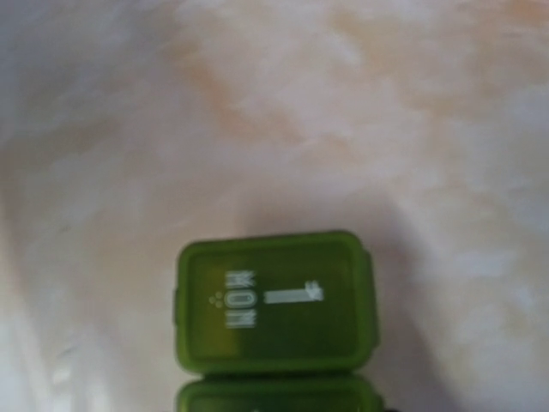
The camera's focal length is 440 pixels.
Edge to edge, how wide is the MON lid at [274, 300]? No need to be exact.
-> 3cm
Range to the MON lid at [274, 300]?
A: 27cm B: 15cm C: 9cm
-> C
What's the physical length of the MON lid at [274, 300]?
A: 4cm B: 3cm
-> A
